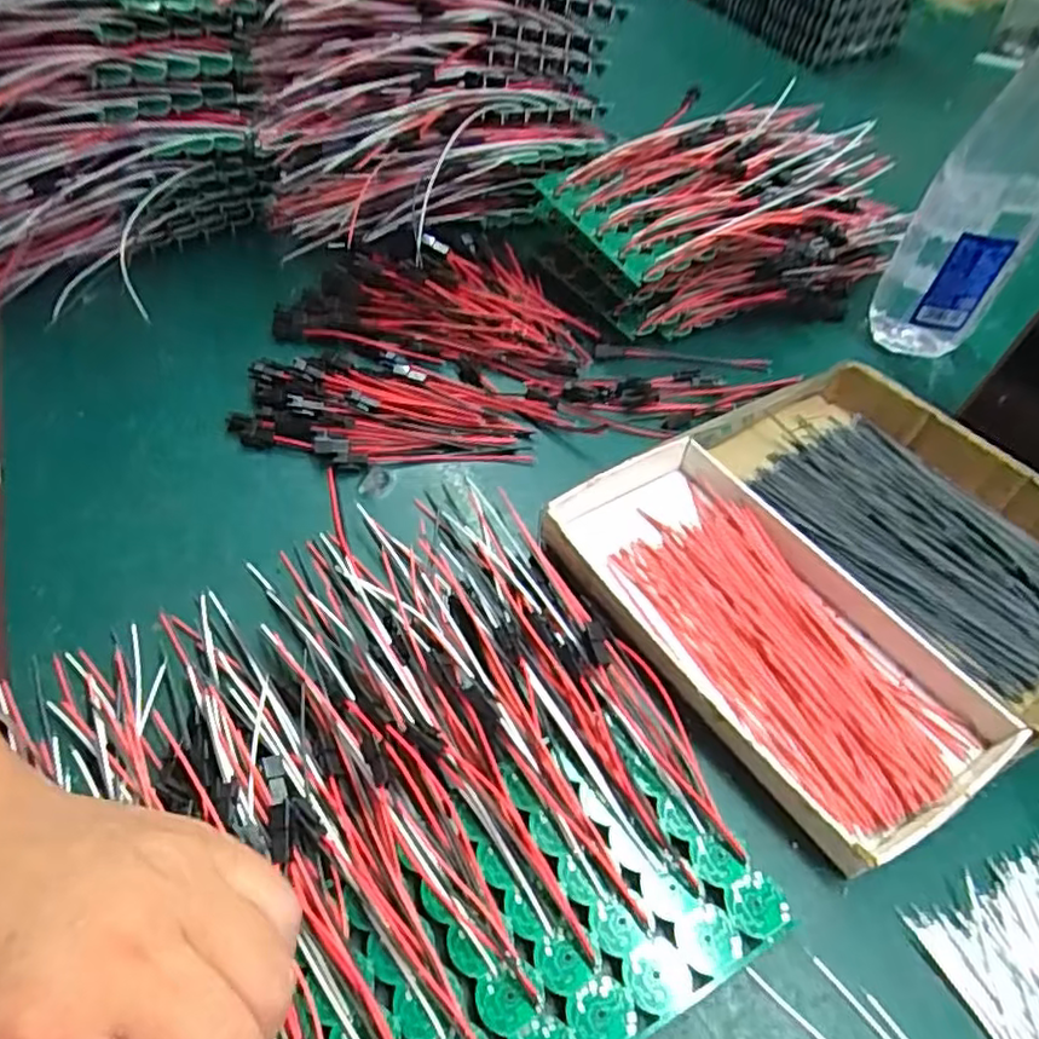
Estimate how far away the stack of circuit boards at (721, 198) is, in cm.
45.8
